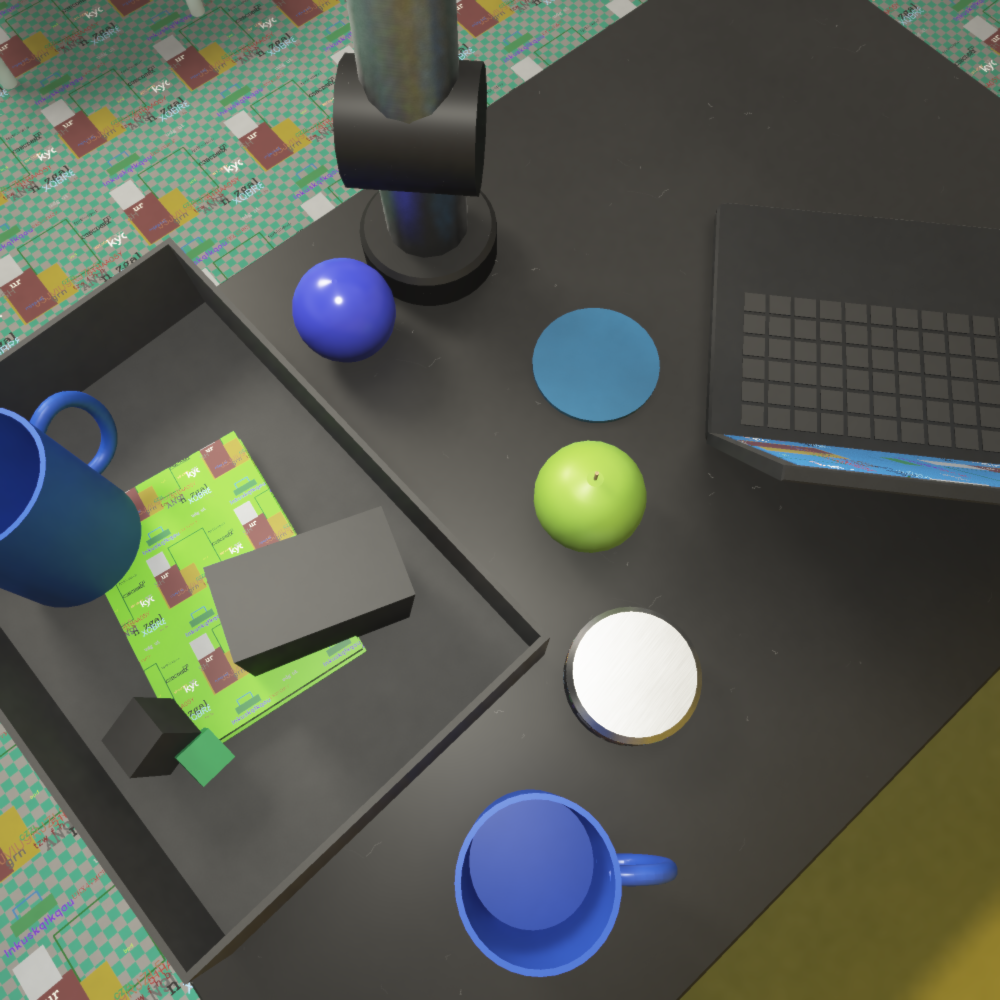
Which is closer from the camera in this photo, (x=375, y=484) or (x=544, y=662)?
(x=544, y=662)

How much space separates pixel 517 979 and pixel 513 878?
5.5 cm

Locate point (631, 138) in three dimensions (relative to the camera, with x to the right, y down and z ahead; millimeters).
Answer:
(111, -306, 675)

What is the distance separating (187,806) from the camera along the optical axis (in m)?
0.502

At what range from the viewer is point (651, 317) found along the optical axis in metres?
0.618

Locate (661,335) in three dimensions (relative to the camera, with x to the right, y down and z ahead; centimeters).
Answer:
(12.4, -12.6, 61.3)

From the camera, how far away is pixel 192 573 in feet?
1.754

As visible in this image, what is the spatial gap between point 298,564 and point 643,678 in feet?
0.723

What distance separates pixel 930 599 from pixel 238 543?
0.473 m

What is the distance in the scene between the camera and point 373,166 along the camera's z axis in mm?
498

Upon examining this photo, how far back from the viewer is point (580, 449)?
51.5 cm

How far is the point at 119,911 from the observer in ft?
3.446

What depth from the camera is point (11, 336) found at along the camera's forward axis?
1.333 metres

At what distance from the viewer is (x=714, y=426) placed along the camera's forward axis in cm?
57.5

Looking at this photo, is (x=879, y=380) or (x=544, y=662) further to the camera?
(x=879, y=380)

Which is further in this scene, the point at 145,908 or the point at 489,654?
the point at 489,654

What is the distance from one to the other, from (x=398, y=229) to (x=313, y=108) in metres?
1.093

